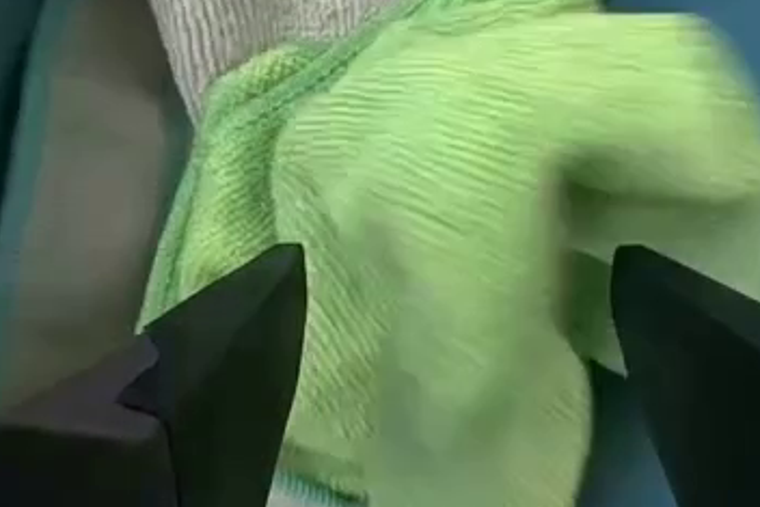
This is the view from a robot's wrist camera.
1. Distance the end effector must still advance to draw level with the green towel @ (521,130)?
The green towel @ (521,130) is 24 mm ahead.
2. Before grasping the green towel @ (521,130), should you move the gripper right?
Yes
